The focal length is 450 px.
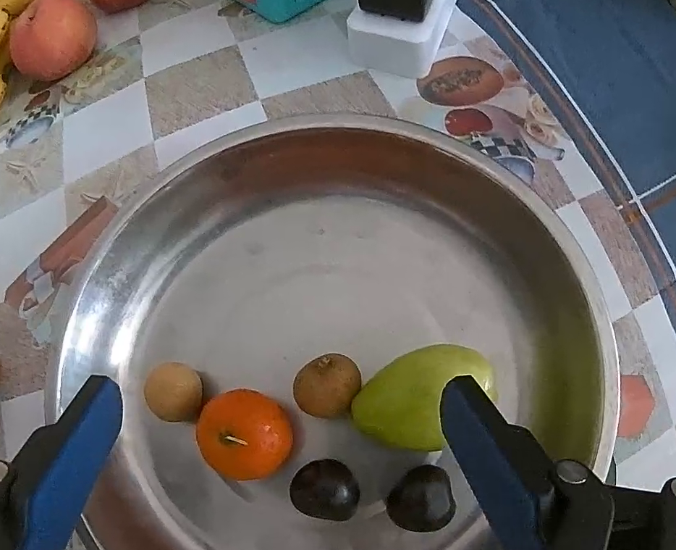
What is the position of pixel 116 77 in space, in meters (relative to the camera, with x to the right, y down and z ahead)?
(-0.149, -0.137, 0.257)

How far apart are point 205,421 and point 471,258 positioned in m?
0.129

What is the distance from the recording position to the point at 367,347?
18.6 centimetres

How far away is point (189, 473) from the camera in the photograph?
0.172m

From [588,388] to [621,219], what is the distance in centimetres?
9.7

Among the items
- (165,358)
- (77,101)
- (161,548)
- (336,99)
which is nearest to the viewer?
(161,548)

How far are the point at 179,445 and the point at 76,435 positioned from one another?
10.9cm

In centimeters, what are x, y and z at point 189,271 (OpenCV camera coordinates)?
(-6.9, -0.1, 20.1)

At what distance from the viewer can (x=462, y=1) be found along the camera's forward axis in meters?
0.254

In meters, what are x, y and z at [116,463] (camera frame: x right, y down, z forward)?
(-0.094, 0.085, 0.166)

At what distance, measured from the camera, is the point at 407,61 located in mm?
223

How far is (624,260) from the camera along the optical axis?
18.6cm

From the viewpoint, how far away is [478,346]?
0.592 feet

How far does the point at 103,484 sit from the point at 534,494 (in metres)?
0.168

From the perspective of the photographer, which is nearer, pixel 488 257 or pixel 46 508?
pixel 46 508

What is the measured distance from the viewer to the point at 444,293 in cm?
19.0

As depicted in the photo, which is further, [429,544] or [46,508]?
[429,544]

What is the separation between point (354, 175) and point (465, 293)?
7.2 centimetres

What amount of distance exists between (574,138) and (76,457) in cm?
25.4

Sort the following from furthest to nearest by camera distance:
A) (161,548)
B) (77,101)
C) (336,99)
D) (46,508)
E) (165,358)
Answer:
(77,101) → (336,99) → (165,358) → (161,548) → (46,508)

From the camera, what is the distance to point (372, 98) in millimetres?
230

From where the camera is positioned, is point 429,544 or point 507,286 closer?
point 429,544

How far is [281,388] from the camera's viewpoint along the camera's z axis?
18.3 cm
